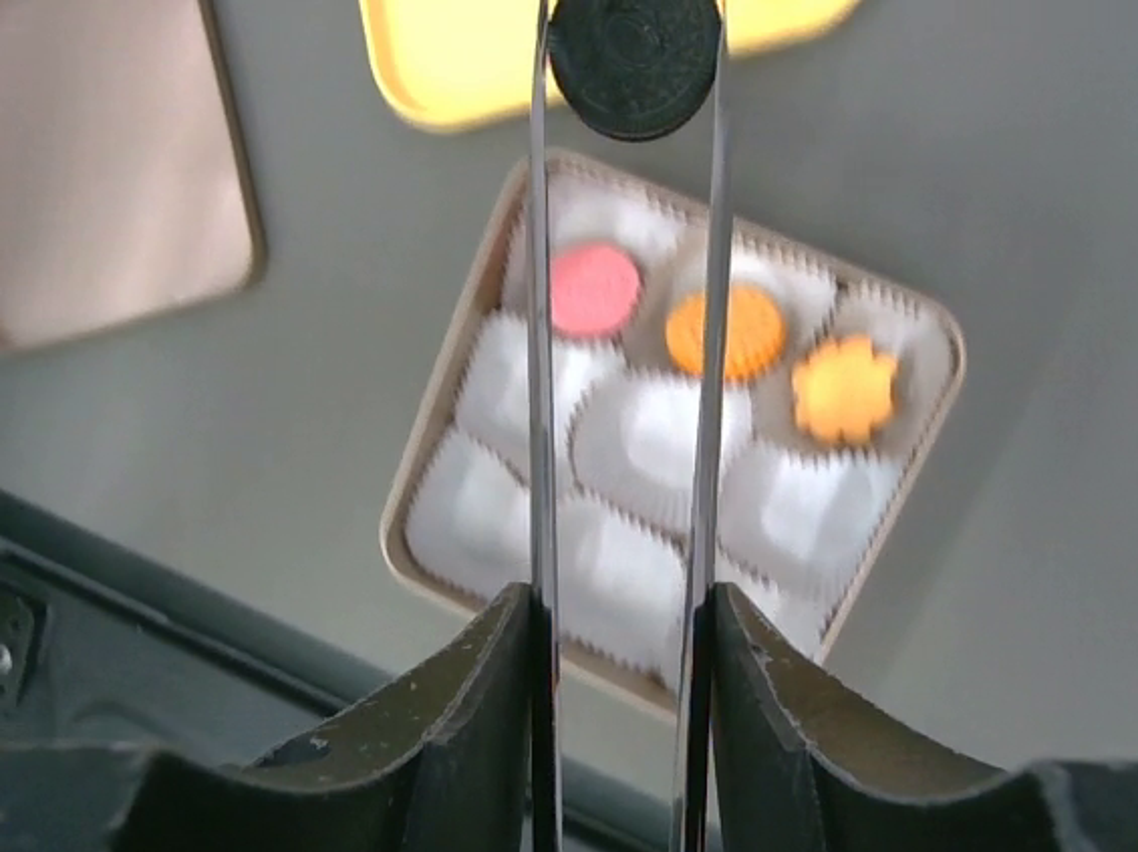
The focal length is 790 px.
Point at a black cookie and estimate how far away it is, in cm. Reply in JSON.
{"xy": [633, 61], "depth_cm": 15.5}
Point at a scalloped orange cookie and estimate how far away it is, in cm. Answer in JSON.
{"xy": [842, 383], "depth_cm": 32.0}
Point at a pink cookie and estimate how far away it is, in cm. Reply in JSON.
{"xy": [593, 276], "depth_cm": 33.3}
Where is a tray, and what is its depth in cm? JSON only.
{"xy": [464, 472], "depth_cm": 36.6}
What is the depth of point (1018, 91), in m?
0.311
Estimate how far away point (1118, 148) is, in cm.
30.6
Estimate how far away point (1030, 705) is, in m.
0.339
